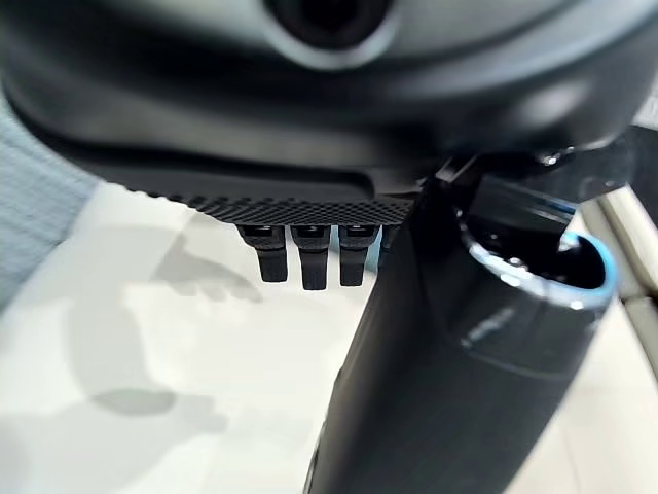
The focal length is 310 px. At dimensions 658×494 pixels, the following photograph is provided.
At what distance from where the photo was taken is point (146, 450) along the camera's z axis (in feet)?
0.746

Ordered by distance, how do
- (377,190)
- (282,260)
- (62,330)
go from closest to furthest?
(377,190) → (282,260) → (62,330)

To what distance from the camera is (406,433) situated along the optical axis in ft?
0.215

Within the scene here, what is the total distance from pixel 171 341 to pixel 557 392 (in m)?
0.277

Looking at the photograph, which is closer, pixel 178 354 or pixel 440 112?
pixel 440 112

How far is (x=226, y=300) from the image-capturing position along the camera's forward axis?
11.71 inches

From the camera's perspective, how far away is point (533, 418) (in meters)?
0.059

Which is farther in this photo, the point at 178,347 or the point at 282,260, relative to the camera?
the point at 178,347

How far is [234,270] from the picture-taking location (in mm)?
312

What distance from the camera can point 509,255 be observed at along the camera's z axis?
5.7cm

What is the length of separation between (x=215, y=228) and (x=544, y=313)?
311 mm

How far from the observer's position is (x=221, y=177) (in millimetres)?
63

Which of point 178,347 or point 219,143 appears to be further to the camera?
point 178,347

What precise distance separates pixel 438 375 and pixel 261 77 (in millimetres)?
59

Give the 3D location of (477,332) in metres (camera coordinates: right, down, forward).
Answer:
(0.023, 0.012, 0.053)

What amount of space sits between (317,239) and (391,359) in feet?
0.248

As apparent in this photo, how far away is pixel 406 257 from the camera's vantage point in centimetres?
6.3

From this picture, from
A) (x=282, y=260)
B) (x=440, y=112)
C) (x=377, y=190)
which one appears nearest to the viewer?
(x=440, y=112)

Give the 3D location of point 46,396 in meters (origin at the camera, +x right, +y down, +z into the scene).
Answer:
(-0.200, 0.093, 0.207)

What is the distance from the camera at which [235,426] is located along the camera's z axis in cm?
26.5

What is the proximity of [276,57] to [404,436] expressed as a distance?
0.241ft

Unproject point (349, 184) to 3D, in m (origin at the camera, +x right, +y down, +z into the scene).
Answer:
(0.001, -0.016, 0.068)

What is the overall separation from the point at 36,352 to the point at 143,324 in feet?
0.212
